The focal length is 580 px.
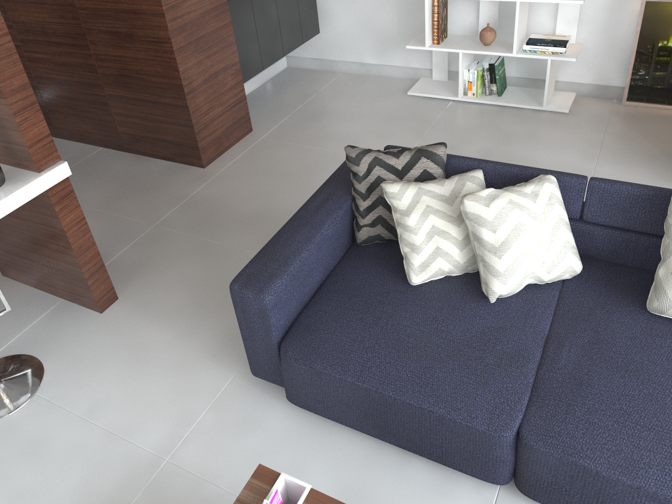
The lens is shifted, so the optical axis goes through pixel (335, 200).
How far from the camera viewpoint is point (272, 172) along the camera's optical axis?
3.61 m

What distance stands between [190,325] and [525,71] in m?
2.97

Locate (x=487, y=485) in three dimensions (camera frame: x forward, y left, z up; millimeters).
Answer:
(1836, -479, -905)

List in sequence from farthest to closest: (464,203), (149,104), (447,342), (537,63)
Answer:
(537,63) → (149,104) → (464,203) → (447,342)

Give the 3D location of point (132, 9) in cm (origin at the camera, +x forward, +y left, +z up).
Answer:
(329, 116, 108)

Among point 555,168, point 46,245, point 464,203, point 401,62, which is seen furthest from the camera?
point 401,62

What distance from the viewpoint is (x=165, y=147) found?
3.81 meters

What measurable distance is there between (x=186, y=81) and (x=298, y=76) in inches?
64.0

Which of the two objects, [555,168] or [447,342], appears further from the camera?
[555,168]

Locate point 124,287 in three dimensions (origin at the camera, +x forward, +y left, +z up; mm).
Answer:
(2821, 1030, -426)

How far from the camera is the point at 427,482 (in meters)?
1.86

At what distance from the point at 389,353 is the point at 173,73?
2251mm

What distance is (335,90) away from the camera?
459cm

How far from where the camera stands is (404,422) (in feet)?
6.02

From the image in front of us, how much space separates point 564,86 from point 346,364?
3.01 m

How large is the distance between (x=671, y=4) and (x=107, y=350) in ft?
12.1

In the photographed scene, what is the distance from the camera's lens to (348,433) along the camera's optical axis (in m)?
2.04

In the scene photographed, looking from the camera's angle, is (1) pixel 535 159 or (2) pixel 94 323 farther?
(1) pixel 535 159

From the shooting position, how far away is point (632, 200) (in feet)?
6.81

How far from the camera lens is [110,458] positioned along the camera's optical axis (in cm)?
205

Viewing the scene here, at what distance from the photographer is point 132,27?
3.36m

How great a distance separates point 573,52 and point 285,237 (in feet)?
8.45

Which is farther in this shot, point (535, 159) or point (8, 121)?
point (535, 159)
